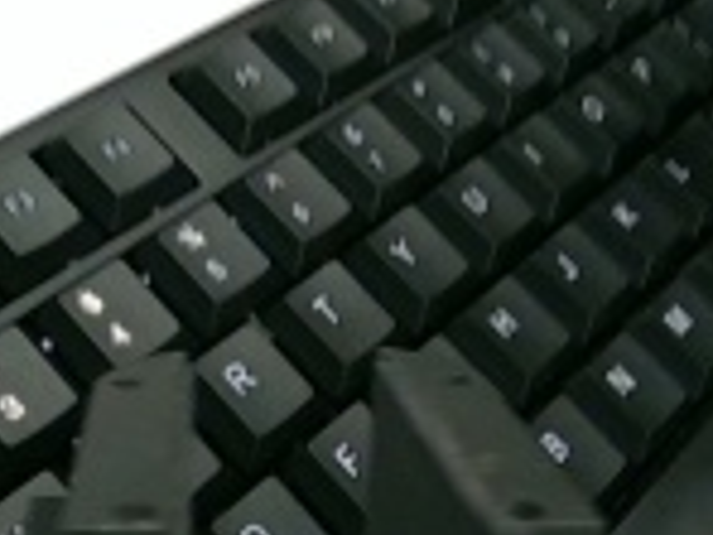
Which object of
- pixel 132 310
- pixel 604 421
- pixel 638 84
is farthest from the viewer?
pixel 638 84

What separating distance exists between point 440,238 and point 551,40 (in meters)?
0.058

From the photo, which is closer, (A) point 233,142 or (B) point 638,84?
(A) point 233,142

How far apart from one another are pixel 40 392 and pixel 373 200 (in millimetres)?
66

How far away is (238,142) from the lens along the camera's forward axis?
17.2 cm

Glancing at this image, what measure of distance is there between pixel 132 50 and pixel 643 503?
0.123 m

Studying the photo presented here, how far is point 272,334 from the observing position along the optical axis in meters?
0.155

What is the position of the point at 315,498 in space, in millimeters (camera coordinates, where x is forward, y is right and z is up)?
(142, -6, -32)

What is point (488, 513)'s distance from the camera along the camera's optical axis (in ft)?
0.259

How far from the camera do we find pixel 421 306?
0.544ft

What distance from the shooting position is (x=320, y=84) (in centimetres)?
18.3

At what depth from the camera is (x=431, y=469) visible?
0.293ft

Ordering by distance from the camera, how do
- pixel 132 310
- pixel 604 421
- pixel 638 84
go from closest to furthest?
pixel 132 310 < pixel 604 421 < pixel 638 84

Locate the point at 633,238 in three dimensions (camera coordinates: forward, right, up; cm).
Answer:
(19.1, 4.7, 0.4)

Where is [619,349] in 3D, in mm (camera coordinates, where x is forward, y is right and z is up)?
(176, 41, -14)

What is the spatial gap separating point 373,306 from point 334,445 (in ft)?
0.081

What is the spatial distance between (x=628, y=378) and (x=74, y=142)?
0.095 m

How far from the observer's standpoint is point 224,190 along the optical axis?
16.7cm

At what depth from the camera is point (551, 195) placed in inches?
7.46

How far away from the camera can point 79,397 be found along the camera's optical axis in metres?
0.138

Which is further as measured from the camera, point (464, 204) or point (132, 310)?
point (464, 204)
